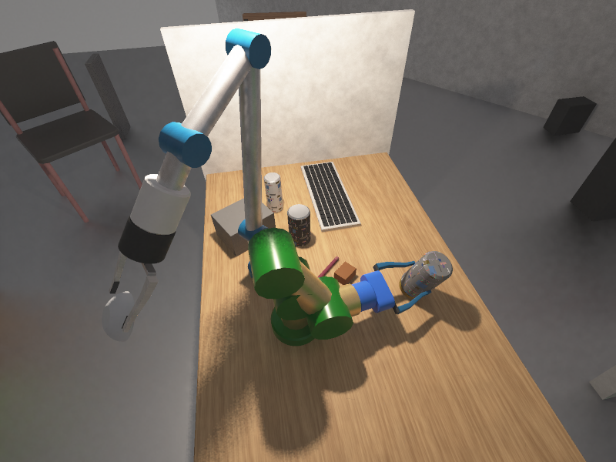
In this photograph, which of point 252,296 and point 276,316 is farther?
point 252,296

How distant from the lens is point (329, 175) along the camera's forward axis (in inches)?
48.93

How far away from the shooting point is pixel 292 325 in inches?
30.51

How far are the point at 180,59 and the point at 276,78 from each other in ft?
0.96

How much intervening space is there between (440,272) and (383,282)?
0.13 m

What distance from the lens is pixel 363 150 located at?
1.35m

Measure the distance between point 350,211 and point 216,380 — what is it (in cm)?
64.0

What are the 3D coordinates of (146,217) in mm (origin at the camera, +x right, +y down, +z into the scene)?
(-250, -21, 514)

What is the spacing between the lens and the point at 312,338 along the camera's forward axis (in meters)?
0.79

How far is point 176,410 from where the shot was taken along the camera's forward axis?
1.29 meters

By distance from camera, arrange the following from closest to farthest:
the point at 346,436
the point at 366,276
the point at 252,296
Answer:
the point at 346,436
the point at 366,276
the point at 252,296

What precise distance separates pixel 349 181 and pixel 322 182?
0.11 metres

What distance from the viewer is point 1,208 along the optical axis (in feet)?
7.08

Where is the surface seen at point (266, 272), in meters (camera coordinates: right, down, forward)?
(-0.073, 0.074, 0.585)

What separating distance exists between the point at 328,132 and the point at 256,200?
619 mm

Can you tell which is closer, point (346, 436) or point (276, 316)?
point (346, 436)

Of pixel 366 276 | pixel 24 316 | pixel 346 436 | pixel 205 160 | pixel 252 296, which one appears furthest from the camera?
pixel 24 316

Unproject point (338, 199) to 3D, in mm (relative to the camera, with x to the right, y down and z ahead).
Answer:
(105, -111, 1146)

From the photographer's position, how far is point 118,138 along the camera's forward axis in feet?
6.39

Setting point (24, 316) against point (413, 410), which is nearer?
point (413, 410)

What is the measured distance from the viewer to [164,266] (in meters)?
1.80

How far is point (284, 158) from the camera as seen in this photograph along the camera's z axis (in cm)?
130.3

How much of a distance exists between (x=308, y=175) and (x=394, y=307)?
25.39 inches
